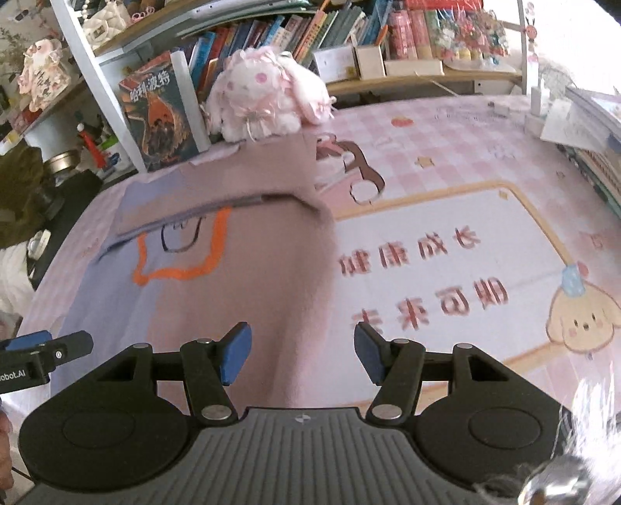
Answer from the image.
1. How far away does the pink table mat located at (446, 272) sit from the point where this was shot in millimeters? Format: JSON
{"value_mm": 224}
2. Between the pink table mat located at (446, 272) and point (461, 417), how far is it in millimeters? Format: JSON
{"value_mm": 197}
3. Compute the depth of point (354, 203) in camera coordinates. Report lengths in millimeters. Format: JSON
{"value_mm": 312}
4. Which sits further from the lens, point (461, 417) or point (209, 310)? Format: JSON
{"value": "point (209, 310)"}
